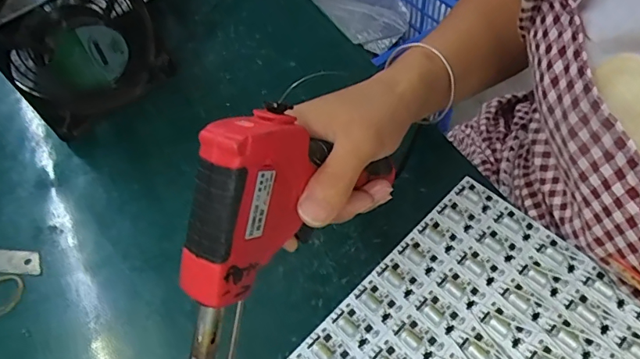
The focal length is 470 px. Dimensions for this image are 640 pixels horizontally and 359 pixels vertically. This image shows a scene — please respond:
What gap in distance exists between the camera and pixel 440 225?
1.136ft

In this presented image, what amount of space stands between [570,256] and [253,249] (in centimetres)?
22.7

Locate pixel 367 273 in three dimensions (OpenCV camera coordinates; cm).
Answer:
(3.4, 6.7, 33.4)

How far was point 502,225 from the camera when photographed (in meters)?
0.338

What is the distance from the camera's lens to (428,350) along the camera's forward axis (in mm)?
300

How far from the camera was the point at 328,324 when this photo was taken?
317 mm

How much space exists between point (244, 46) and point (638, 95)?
0.356 metres

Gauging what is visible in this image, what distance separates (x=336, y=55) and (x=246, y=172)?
31.5 cm

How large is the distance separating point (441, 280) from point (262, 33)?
320mm

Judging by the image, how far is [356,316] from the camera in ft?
1.043

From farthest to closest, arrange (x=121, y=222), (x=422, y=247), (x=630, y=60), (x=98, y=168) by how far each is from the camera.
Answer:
(x=98, y=168) → (x=121, y=222) → (x=422, y=247) → (x=630, y=60)

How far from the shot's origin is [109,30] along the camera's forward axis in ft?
1.284

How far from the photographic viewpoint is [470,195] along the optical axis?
35.5 centimetres

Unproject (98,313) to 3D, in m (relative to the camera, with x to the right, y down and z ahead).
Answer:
(-0.151, 0.091, 0.332)

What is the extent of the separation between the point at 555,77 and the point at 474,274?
145 mm

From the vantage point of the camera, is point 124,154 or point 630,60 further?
point 124,154

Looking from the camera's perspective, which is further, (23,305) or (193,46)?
(193,46)

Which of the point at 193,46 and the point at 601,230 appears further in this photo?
the point at 193,46

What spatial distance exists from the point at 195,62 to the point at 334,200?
11.90 inches

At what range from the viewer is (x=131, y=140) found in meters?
0.427

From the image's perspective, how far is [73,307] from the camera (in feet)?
1.114

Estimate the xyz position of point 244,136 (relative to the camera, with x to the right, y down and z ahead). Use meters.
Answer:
(-0.032, -0.018, 0.201)

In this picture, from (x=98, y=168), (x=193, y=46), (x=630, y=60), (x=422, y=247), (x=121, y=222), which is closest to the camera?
(x=630, y=60)
